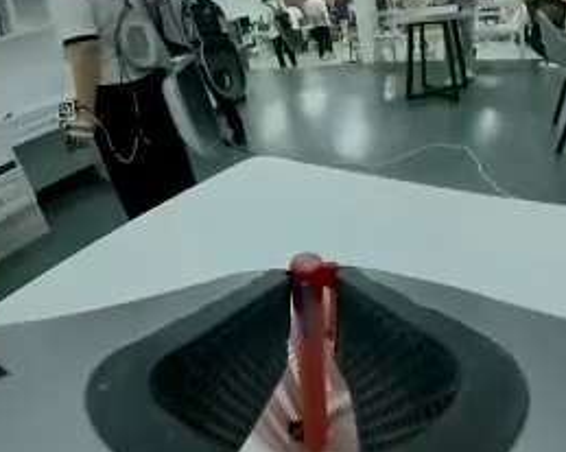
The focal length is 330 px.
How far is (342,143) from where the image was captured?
7.608ft

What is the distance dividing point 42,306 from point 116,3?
1.044 metres

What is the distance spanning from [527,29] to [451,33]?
1946mm

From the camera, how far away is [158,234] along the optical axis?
0.472 metres

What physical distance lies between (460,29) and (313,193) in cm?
291.9

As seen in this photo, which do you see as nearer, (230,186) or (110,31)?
(230,186)

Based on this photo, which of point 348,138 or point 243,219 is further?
point 348,138

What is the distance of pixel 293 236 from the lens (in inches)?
16.33

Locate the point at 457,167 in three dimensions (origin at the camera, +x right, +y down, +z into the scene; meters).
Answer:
(1.001, -0.291, 1.741)

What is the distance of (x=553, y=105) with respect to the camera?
199.0cm

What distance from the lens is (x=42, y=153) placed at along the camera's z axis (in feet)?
7.363

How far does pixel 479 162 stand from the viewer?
1715 millimetres

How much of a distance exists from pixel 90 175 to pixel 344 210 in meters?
2.843

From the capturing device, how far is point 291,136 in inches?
102.42

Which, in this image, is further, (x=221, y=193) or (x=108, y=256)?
(x=221, y=193)

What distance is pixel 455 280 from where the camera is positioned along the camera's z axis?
11.91 inches

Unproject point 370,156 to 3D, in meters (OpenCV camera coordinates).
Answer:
(0.570, -0.438, 2.089)

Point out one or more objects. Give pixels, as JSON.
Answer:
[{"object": "red marker", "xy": [311, 337]}]
